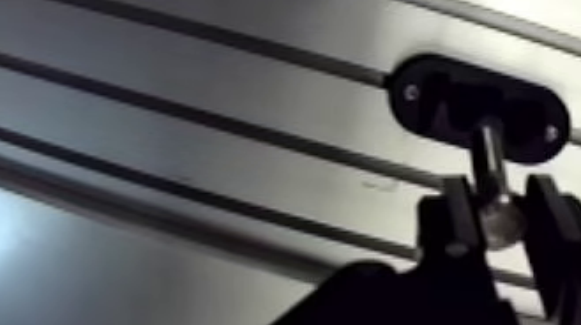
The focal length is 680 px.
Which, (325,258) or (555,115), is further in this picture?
(325,258)

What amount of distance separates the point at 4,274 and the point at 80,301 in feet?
0.20

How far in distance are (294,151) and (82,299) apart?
0.606ft

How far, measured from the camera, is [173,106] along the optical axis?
1.304ft

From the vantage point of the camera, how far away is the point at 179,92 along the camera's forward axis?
1.275 feet

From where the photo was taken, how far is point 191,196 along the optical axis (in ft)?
1.36

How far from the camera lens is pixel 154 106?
39.9cm

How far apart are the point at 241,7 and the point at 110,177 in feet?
0.46

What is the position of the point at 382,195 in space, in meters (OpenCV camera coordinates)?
(0.054, 0.019, 0.395)

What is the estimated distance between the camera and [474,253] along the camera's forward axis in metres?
0.13

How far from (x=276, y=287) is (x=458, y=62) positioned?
175mm

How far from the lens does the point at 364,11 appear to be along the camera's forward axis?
0.36 metres

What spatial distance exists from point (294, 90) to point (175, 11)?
0.08 metres

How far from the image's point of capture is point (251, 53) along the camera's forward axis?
374mm

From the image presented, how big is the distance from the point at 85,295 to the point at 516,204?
13.66 inches

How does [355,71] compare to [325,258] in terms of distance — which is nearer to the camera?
[355,71]

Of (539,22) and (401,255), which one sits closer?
(539,22)

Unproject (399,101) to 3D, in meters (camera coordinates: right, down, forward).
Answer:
(0.059, -0.033, 0.361)

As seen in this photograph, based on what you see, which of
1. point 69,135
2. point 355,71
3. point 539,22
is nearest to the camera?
point 539,22

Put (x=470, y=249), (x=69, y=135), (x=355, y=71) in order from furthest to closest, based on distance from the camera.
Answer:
(x=69, y=135)
(x=355, y=71)
(x=470, y=249)

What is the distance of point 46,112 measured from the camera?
40.7 centimetres

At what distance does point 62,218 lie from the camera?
419 millimetres

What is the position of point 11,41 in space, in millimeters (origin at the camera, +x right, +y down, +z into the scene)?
(-175, -73, 393)
